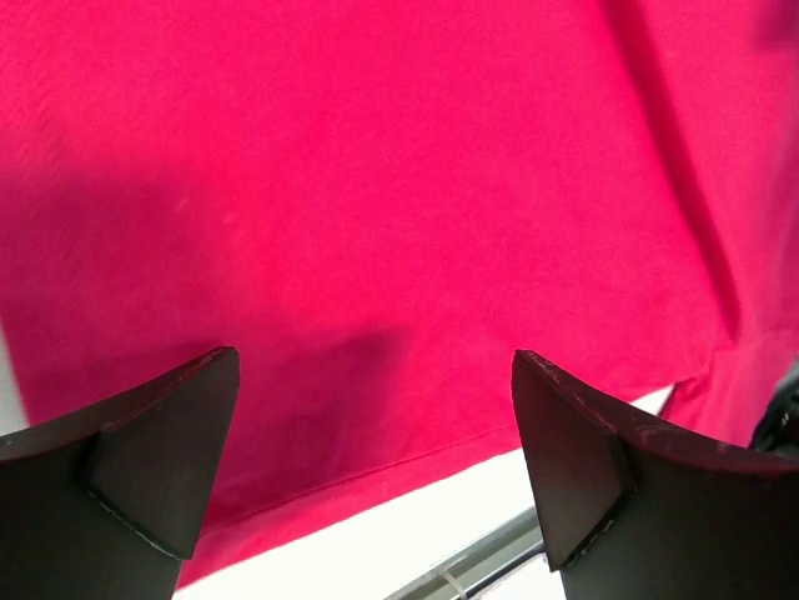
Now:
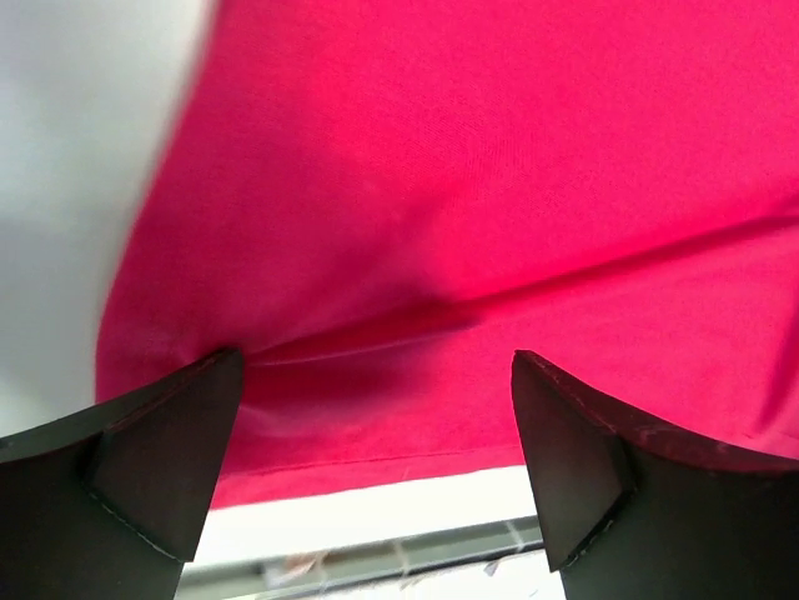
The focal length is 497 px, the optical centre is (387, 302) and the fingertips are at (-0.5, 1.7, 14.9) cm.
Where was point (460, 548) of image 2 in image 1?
[506, 553]
